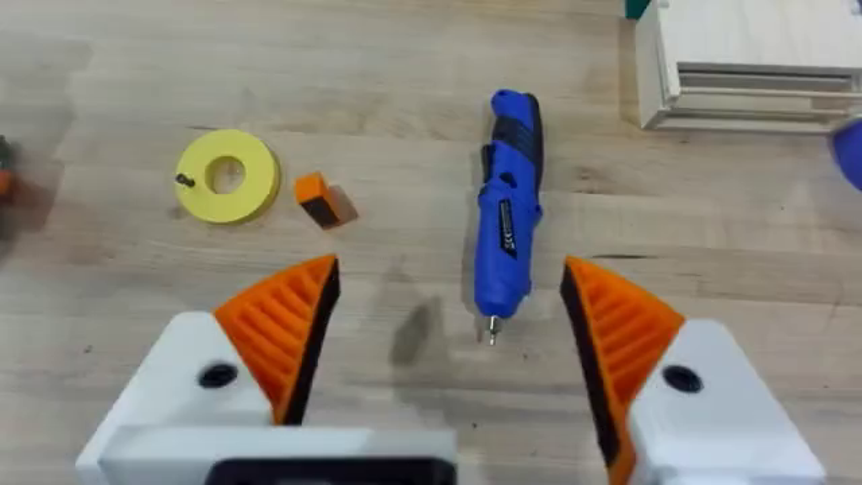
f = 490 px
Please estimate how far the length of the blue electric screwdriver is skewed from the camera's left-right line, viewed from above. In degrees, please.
84 deg
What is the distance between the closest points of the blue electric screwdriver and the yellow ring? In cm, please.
18 centimeters
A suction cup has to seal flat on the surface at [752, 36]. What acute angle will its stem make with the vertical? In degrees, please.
5 deg
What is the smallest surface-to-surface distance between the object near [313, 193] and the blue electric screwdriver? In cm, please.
12 centimeters
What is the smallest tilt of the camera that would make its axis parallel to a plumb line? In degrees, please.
12 deg
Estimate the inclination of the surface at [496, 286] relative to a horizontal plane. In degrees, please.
13 deg
